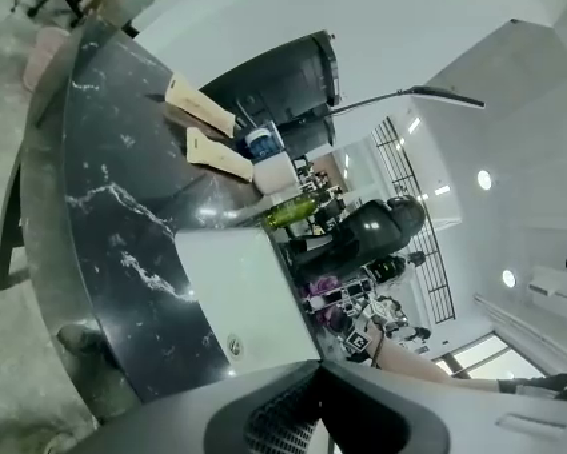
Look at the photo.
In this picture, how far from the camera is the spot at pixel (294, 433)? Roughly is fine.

From the lens, the spot at pixel (294, 433) is about 62 mm away.

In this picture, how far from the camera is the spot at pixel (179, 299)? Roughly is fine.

From the lens, the spot at pixel (179, 299) is about 156 mm away.

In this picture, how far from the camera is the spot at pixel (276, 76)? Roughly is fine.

From the lens, the spot at pixel (276, 76) is about 960 mm away.

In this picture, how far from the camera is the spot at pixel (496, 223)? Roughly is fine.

From the lens, the spot at pixel (496, 223) is about 3318 mm away.

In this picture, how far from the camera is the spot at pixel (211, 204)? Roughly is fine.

From the lens, the spot at pixel (211, 204) is about 272 mm away.

